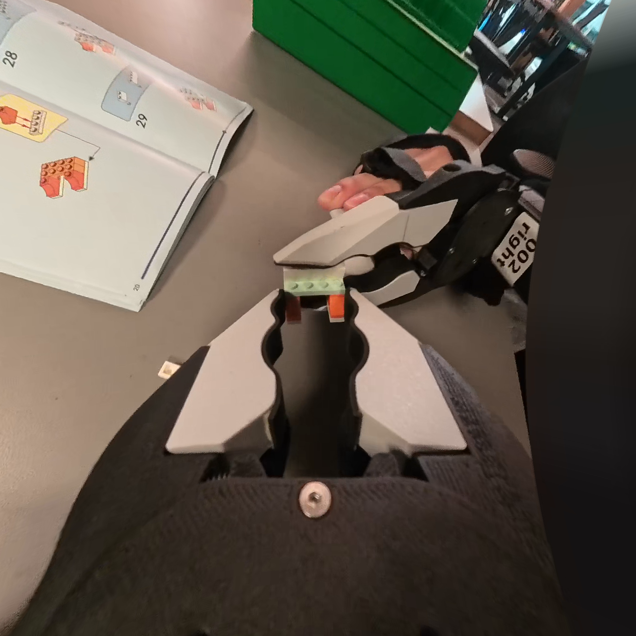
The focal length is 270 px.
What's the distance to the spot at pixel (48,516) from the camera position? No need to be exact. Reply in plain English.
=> From where the picture was taken, the spot at pixel (48,516) is about 0.11m away.
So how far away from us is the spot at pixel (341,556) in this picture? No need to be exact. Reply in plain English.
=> The distance from the camera to the spot at pixel (341,556) is 0.04m.
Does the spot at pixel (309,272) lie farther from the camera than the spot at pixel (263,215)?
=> No
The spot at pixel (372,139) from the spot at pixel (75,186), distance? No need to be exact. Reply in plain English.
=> The spot at pixel (372,139) and the spot at pixel (75,186) sit about 0.33m from each other.
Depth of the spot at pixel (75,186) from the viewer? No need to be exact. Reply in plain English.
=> From where the picture was taken, the spot at pixel (75,186) is about 0.16m away.
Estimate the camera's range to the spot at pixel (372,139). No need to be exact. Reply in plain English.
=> The spot at pixel (372,139) has a depth from the camera of 0.35m.
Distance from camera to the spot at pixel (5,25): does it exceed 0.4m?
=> No
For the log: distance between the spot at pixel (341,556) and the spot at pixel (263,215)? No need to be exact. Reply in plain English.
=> In the real scene, the spot at pixel (341,556) and the spot at pixel (263,215) are separated by 0.22m, point to point.
